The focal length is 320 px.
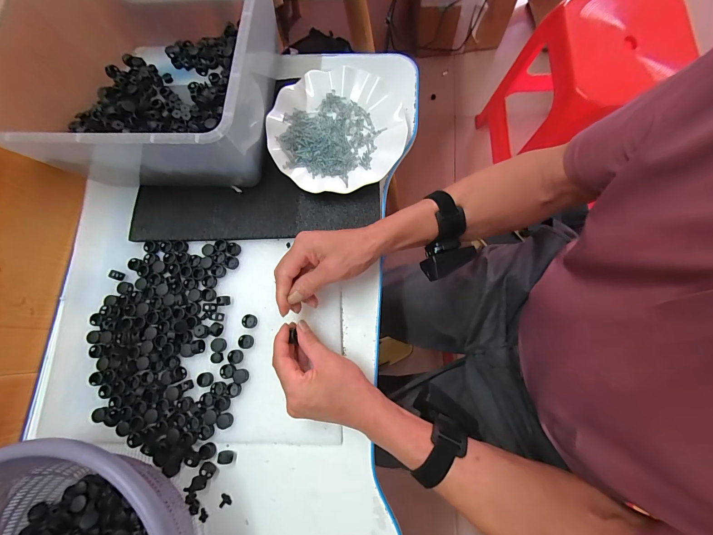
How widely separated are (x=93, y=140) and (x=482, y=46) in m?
1.355

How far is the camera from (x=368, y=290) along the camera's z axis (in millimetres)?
416

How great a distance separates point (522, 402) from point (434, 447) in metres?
0.195

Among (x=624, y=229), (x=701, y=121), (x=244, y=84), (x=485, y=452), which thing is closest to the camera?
(x=701, y=121)

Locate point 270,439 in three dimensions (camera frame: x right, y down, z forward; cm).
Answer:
(-10.2, 20.4, 37.5)

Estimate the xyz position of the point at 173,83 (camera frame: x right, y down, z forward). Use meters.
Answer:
(-0.280, -0.281, 0.483)

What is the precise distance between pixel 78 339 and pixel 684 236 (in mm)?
628

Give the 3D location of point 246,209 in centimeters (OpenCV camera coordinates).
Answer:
(-14.8, -7.8, 42.8)

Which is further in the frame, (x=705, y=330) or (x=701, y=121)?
(x=701, y=121)

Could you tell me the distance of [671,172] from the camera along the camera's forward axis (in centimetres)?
23.8

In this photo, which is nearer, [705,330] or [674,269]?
[705,330]

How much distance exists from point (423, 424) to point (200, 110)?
19.84 inches

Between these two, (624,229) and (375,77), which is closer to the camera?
(624,229)

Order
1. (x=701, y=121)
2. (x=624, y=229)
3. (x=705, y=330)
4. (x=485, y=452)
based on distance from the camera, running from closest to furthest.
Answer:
(x=705, y=330)
(x=701, y=121)
(x=624, y=229)
(x=485, y=452)

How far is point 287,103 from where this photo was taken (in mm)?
435

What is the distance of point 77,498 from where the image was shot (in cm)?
36.7

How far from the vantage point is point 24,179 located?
1.270 feet

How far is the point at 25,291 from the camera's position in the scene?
1.313 feet

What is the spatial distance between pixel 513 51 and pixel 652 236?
4.513ft

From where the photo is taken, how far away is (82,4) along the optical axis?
432 mm

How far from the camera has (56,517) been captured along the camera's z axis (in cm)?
36.0

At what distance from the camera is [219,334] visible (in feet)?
1.295

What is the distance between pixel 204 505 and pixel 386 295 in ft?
1.196
